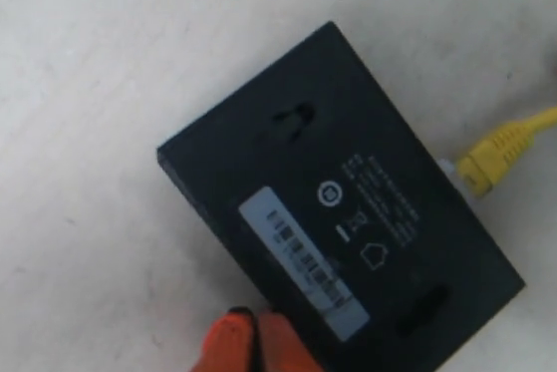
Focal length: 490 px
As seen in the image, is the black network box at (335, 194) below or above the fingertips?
above
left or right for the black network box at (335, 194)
right
